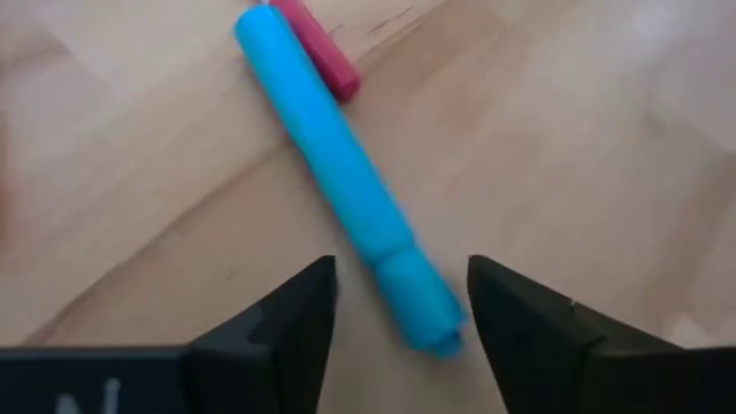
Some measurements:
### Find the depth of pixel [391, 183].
12.5 centimetres.

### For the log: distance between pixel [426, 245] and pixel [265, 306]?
6.0 centimetres.

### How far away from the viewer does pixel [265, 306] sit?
7.4 centimetres.

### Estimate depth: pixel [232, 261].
10.8 centimetres.

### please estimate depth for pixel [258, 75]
11.9 centimetres.

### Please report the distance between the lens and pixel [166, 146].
11.7 centimetres.

